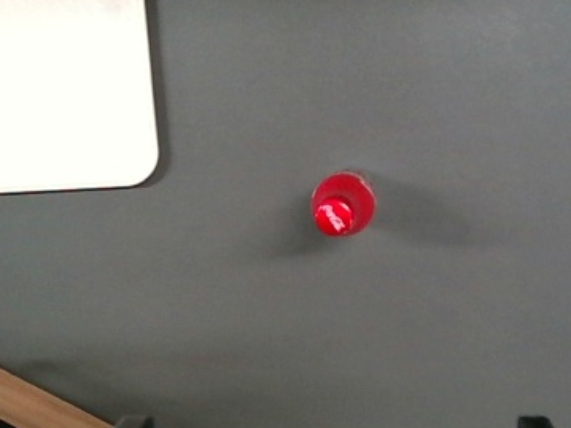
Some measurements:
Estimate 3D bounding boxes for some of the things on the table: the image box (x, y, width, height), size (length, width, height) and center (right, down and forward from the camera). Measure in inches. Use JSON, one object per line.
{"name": "red bottle", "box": [312, 172, 65, 65], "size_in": [1.7, 1.6, 7.3], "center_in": [2.1, -0.6, 20.8]}

